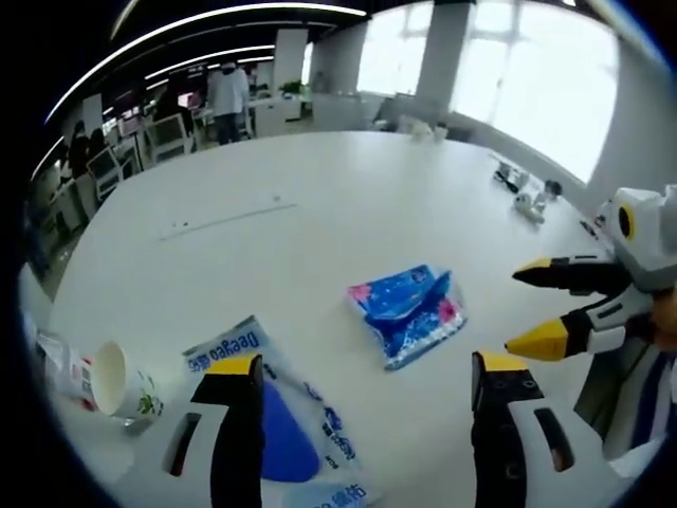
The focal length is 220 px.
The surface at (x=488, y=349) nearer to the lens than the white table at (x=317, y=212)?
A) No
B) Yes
B
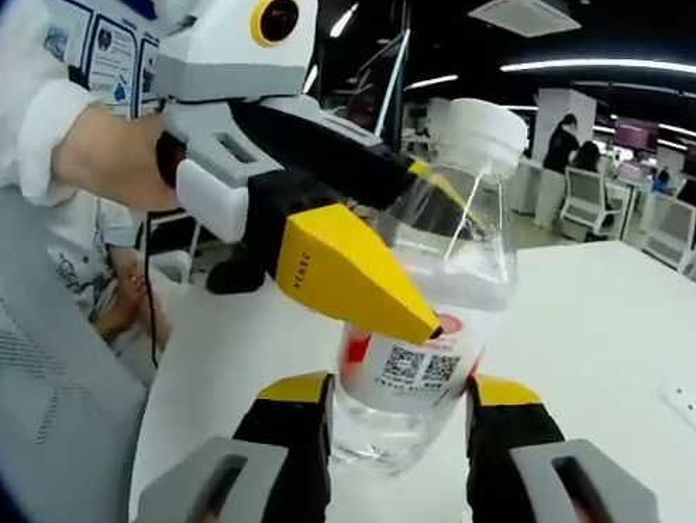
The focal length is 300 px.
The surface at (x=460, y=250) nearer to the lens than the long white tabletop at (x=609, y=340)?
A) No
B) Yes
B
